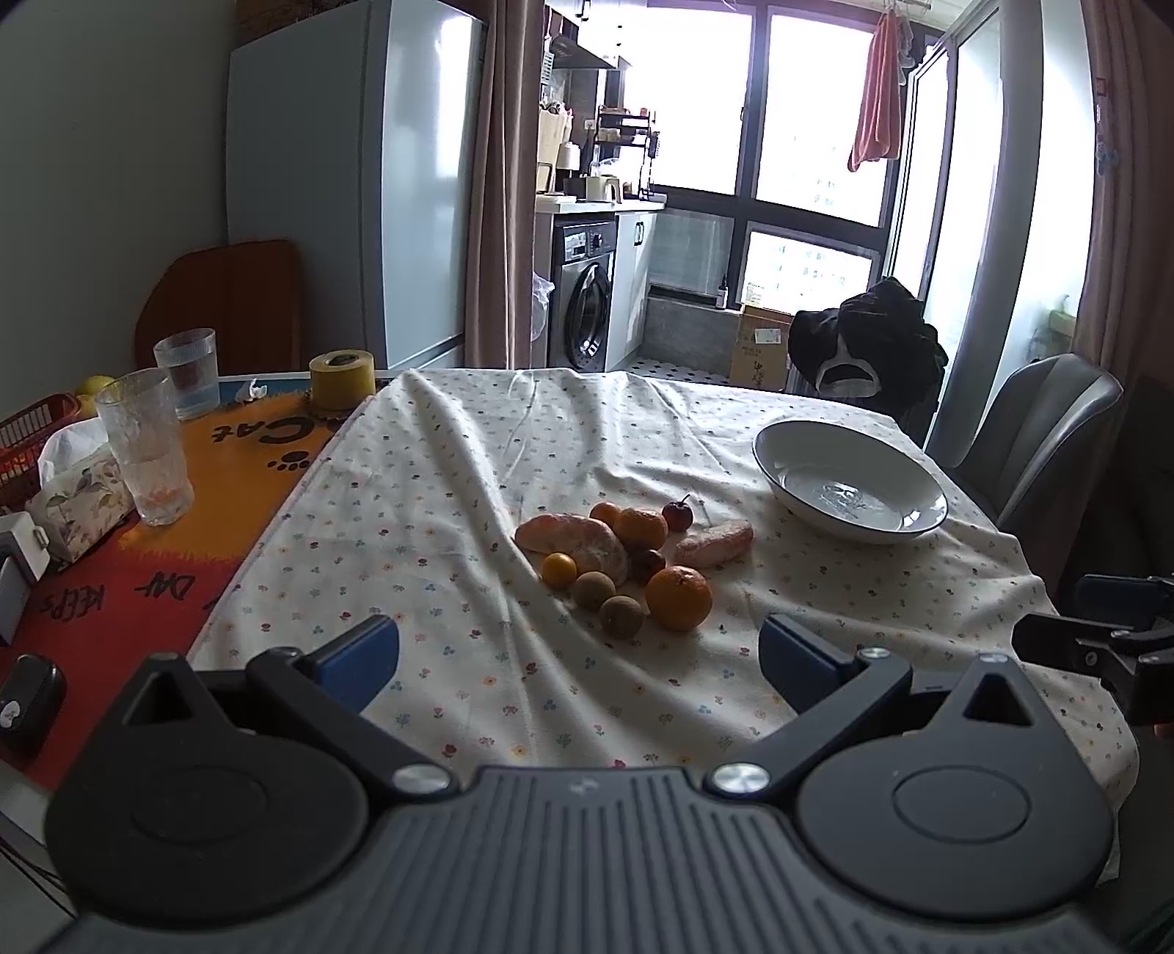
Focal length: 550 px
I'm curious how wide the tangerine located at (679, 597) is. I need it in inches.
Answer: about 1.6 in
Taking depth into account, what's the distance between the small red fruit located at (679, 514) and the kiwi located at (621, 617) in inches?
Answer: about 5.1 in
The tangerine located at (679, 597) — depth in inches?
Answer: about 13.1 in
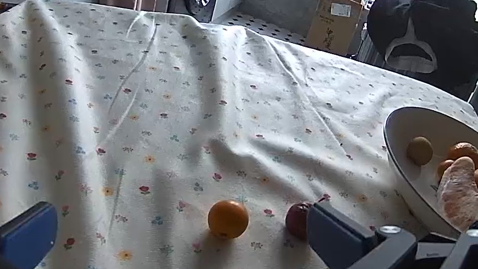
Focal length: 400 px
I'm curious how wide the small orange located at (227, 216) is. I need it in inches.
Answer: about 1.0 in
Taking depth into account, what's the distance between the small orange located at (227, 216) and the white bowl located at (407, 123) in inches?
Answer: about 9.4 in
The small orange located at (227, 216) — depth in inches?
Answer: about 9.0 in
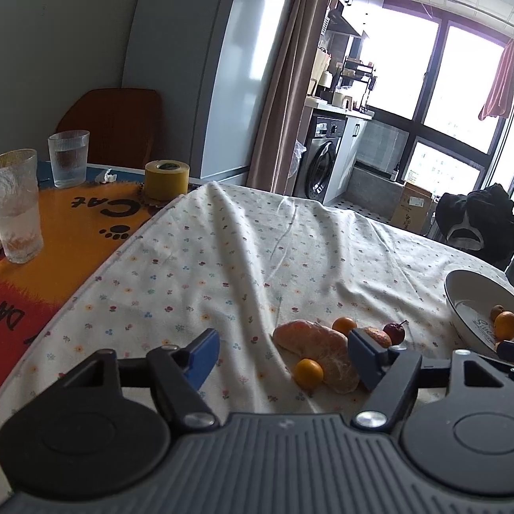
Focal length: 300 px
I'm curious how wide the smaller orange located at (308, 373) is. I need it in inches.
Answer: about 0.9 in
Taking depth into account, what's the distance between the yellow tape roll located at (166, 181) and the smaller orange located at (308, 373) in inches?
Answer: about 14.8 in
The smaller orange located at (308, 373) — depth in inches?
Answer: about 8.8 in
